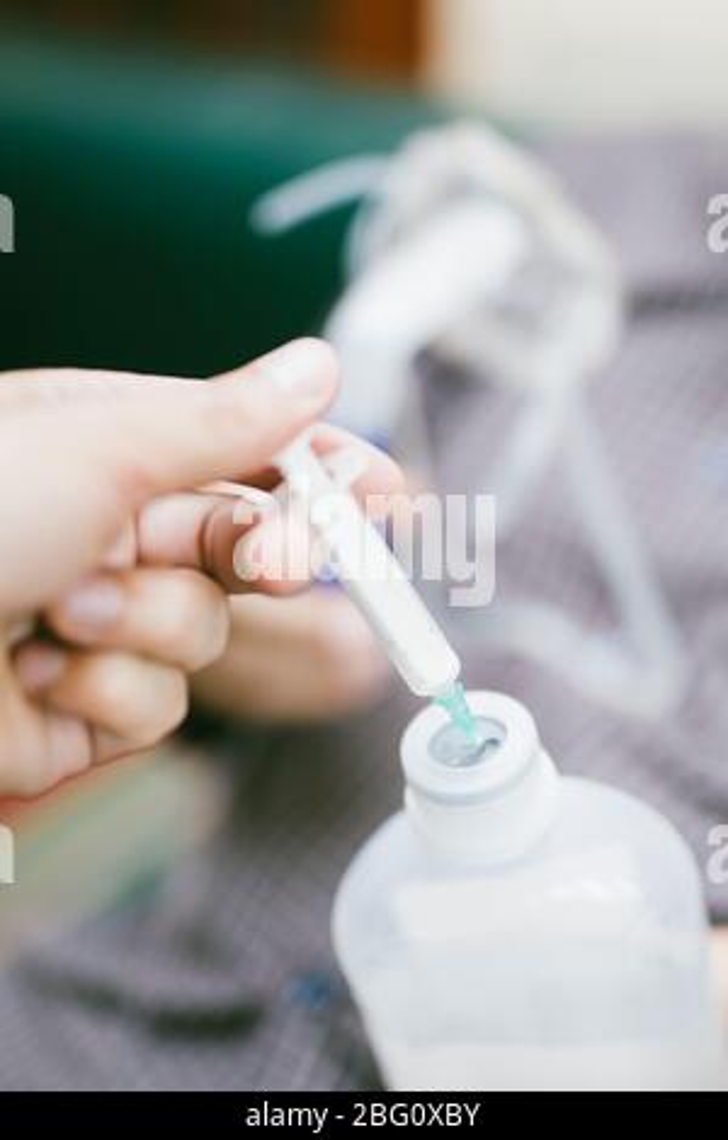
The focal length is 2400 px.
How far does the camera sit from the white bottle cap, in centimetres? Round it.
56 cm
How far does the camera sit from the white plastic syringe, in centimetres? Round it.
55 cm
How far does the camera sit from pixel 302,500, in centimetres? Round it.
55 cm
How far does the camera sit from pixel 593,942, in centimetres? Round it.
60 cm
How far does the camera sit from pixel 23,474, in centimetres? Round it.
54 cm
How far does the camera sit from pixel 340,469, in centimetres? Round it.
56 cm
